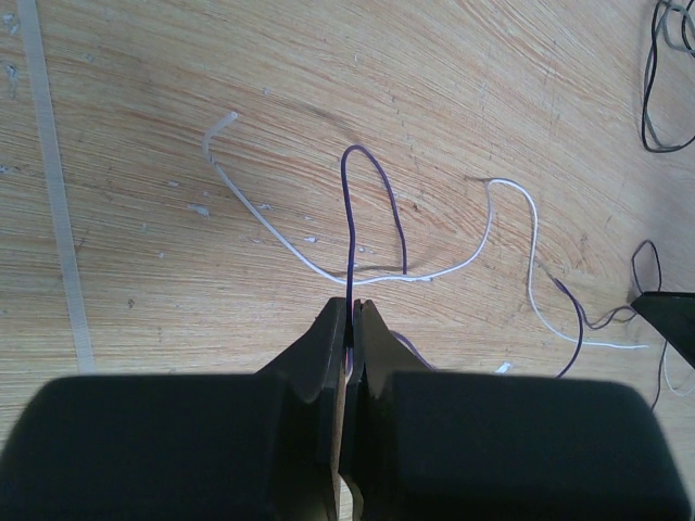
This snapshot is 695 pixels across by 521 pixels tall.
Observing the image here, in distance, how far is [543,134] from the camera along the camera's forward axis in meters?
0.29

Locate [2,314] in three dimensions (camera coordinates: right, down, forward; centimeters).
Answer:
(-11.0, 1.7, 13.4)

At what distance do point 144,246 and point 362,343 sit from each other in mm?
100

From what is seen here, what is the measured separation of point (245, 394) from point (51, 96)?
0.15 meters

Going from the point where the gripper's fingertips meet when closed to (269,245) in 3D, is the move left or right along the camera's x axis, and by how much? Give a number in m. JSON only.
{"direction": "left", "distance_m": 0.028}

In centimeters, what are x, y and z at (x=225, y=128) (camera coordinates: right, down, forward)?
(-4.9, -5.3, 16.8)

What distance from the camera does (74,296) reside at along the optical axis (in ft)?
0.47

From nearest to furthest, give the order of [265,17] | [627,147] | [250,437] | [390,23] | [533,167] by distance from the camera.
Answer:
1. [250,437]
2. [265,17]
3. [390,23]
4. [533,167]
5. [627,147]

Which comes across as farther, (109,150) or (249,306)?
(249,306)

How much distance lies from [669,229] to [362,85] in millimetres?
409

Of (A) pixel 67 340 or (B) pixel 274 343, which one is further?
(B) pixel 274 343

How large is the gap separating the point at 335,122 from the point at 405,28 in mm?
67

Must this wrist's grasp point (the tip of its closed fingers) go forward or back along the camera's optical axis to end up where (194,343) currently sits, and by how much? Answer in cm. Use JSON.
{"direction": "forward", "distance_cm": 2.1}

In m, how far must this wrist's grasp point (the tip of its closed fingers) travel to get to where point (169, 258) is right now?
0.07

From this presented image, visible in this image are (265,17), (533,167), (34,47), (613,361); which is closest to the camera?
(34,47)

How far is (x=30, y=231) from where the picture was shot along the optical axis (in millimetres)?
136

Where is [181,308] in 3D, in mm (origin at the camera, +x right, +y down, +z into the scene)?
(-65, 19, 166)

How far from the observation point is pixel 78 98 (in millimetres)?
140

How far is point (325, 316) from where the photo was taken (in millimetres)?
122

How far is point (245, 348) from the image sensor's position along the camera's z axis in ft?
0.60

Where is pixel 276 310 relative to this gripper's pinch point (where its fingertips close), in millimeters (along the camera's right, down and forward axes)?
(-26, 4, 41)

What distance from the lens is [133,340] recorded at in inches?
6.19

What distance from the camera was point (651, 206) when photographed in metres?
0.41

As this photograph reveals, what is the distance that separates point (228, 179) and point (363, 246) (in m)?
0.07

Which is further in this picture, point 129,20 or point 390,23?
point 390,23

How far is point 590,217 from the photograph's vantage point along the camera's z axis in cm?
34.2

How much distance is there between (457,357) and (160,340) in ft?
0.58
